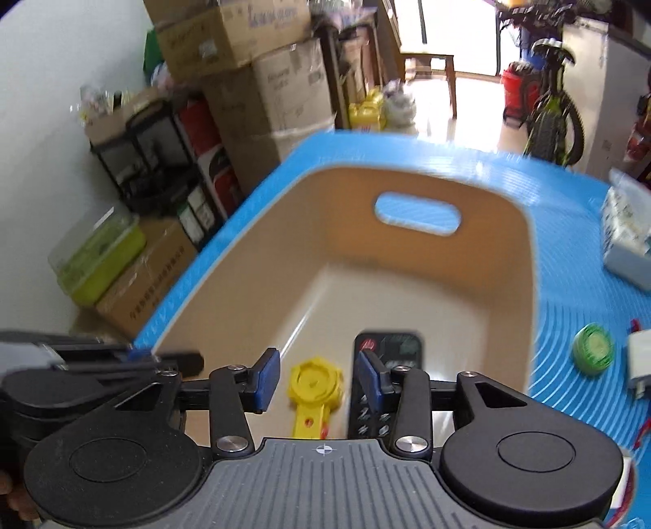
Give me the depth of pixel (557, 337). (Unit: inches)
9.2in
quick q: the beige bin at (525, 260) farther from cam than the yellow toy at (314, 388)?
no
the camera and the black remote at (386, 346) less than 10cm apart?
no
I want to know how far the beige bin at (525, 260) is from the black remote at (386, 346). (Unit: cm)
11.5cm
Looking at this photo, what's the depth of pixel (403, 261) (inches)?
12.0in
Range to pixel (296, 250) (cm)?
27.9cm
